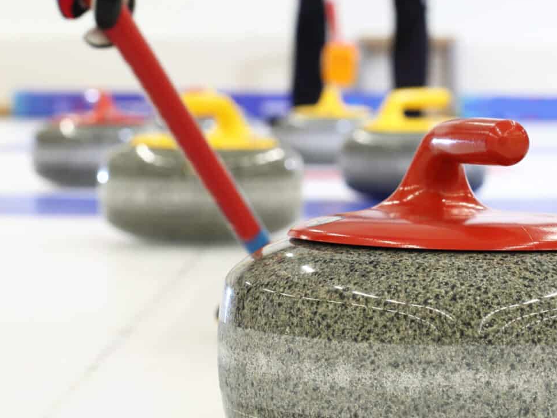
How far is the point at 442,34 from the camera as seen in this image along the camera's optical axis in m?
8.50

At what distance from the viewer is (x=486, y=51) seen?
27.2 ft

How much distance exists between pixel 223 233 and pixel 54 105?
638 cm

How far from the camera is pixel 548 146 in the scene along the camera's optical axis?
17.2ft

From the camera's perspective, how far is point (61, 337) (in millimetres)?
1448

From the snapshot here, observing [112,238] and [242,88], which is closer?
[112,238]

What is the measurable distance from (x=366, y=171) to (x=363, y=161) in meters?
0.02

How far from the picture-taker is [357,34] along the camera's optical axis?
8.49 metres

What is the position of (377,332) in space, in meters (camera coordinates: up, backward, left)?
(-0.08, -0.77, -0.06)

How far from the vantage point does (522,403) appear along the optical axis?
2.48 feet

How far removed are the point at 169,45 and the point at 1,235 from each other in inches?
246

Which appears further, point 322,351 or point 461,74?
point 461,74

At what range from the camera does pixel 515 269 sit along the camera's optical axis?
792mm

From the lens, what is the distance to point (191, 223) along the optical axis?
86.5 inches

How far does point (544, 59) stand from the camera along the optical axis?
829cm

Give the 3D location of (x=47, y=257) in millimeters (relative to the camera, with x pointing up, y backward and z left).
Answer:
(-78, -2075, 373)

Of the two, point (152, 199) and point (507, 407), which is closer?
point (507, 407)

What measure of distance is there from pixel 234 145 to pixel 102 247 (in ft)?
0.95

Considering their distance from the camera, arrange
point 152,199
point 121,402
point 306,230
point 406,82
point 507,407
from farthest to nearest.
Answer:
point 406,82, point 152,199, point 121,402, point 306,230, point 507,407

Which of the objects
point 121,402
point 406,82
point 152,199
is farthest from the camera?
point 406,82

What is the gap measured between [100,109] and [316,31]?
111 cm

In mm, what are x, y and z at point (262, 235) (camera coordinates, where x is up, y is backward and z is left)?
(-27, -1248, 16)

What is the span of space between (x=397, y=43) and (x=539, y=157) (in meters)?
0.92
